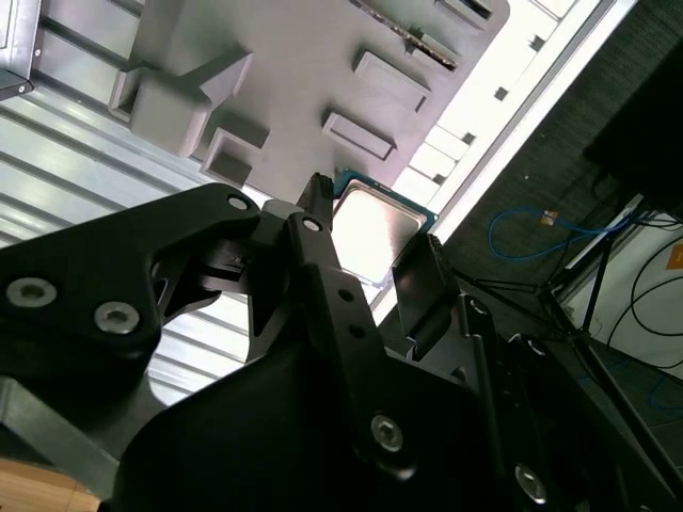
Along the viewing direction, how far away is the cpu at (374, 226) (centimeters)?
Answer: 15.6 cm.
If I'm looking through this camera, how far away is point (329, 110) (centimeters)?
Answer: 31.8 cm.
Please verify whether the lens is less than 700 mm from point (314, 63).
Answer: Yep.
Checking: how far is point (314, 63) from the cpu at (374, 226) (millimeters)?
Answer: 195 mm.
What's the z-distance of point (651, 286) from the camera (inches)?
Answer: 51.2 in.
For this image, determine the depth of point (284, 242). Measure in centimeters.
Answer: 11.1 cm.
